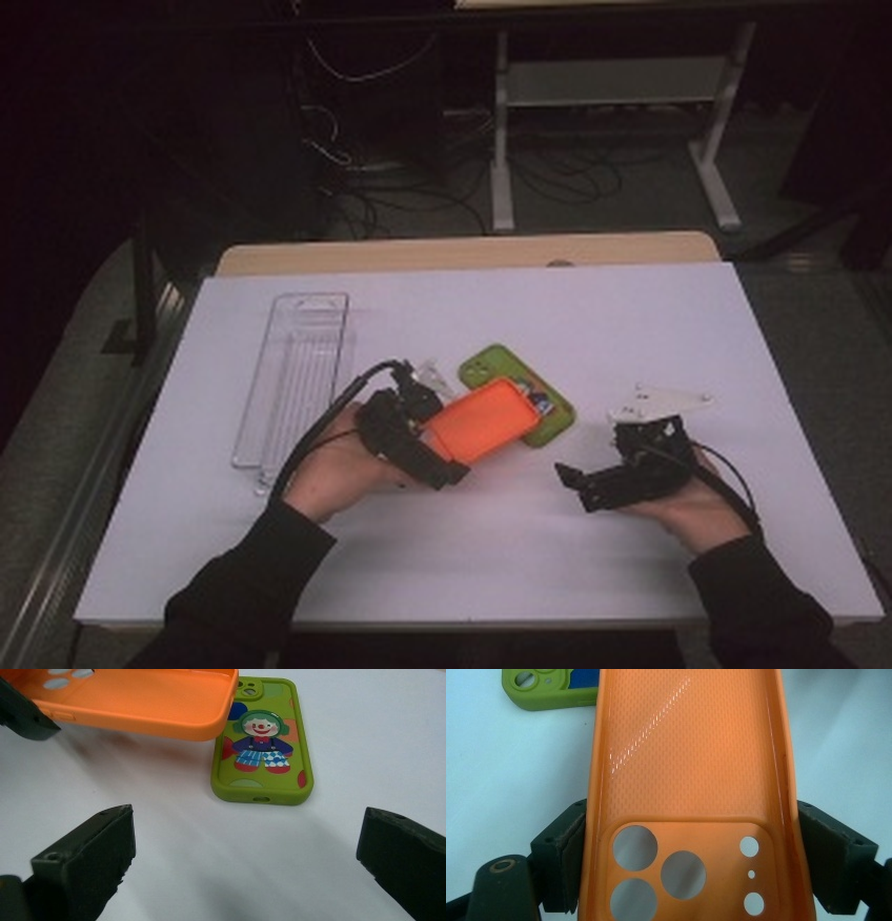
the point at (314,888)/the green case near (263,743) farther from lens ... green case near (263,743)
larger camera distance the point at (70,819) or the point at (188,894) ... point at (70,819)
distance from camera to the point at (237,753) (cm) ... 18
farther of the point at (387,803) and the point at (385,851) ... point at (387,803)
